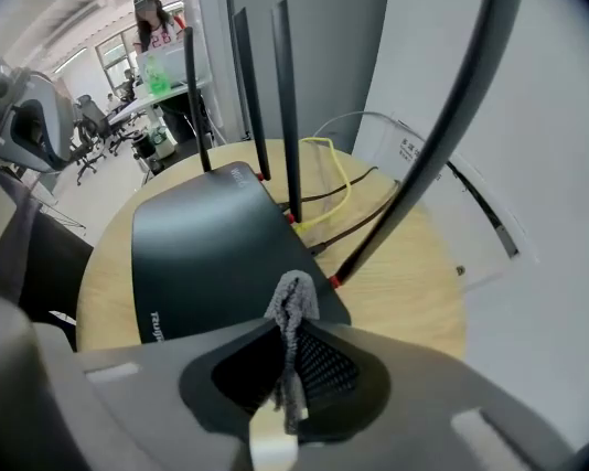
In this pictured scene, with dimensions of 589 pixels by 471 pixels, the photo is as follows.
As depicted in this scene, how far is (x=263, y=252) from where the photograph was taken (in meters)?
0.149

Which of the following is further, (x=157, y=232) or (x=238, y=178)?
(x=238, y=178)

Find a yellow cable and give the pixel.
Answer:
[347, 182]

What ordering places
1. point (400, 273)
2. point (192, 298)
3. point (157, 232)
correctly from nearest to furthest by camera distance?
point (192, 298) < point (157, 232) < point (400, 273)

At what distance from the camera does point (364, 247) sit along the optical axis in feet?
0.313

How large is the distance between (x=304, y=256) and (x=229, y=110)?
1.240 ft

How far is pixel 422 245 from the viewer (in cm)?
21.0

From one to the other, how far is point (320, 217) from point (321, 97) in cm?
41.1

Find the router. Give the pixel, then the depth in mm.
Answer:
(207, 255), 145 mm

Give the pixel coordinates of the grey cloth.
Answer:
[290,318]

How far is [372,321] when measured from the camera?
6.26 inches

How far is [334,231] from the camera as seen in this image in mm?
217

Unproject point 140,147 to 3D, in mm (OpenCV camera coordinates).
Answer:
(-647, -379, 497)

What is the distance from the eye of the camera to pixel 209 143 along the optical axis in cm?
74.9

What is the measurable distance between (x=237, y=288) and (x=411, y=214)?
0.893 ft

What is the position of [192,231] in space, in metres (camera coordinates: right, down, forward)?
(-0.107, -0.005, 0.158)

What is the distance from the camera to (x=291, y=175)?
0.492 feet

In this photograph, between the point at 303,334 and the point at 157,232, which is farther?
the point at 157,232

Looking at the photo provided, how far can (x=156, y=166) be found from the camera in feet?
1.977

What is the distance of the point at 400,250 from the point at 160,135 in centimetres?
100.7
